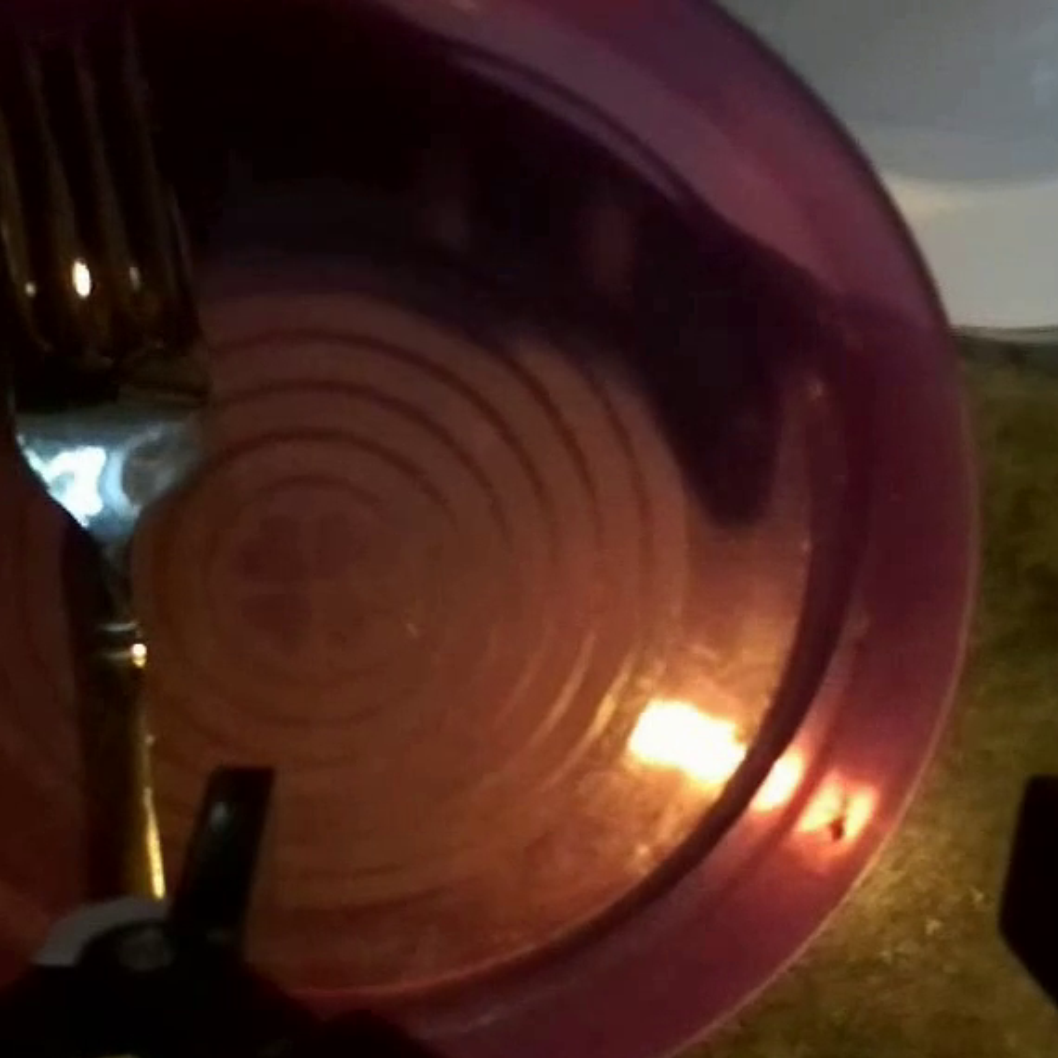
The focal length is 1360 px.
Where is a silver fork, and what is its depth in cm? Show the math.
Pixel: (95, 253)
Edge pixels: (31, 473), (201, 449)
Size in pixels = √((201 − 31)² + (473 − 449)²) = 172 px
Physical size ≈ 2.3 cm
Distance = focal length × physical size ÷ size in pixels = 1360 × 2.3 ÷ 172 = 18.2 cm
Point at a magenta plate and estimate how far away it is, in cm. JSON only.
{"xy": [557, 563], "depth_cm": 20.8}
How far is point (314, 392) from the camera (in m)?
0.20
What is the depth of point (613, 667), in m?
0.21
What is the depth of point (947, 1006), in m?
0.24
